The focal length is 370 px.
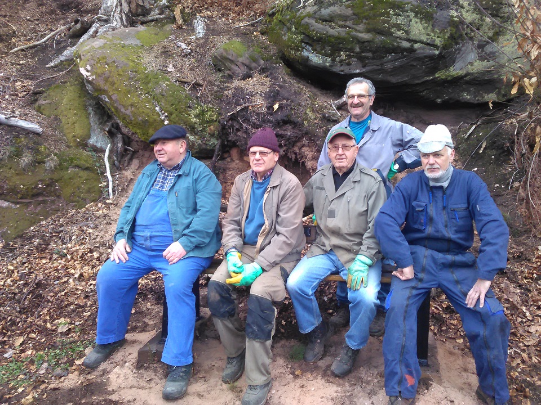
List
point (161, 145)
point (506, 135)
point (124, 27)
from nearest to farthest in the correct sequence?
point (161, 145), point (506, 135), point (124, 27)

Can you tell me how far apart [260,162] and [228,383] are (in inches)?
80.6

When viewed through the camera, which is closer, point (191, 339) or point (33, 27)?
point (191, 339)

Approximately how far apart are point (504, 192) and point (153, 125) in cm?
547

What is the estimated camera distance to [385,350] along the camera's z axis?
2.89 m

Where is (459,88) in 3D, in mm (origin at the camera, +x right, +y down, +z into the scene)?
(3203, -1943, 6184)

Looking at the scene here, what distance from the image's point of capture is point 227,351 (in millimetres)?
3375

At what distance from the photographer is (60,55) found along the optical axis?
7.82 m

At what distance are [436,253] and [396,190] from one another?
61 centimetres

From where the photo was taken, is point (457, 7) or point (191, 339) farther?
point (457, 7)

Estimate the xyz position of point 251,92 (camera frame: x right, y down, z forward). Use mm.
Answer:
(-339, -1921, 6363)

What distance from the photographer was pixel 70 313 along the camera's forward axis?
441 centimetres

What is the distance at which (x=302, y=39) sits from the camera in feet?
20.7

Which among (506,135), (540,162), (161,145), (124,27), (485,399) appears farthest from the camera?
(124,27)

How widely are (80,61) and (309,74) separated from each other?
4079mm

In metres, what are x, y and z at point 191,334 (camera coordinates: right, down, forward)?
(-0.71, 1.21, 3.32)

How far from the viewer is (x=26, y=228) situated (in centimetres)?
548

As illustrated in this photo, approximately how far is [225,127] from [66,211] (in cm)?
290

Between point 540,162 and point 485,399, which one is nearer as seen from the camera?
point 485,399

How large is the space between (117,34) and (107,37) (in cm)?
26

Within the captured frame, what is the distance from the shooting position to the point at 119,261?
3.64 meters

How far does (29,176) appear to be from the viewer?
5.83 meters

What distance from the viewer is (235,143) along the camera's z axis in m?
6.34
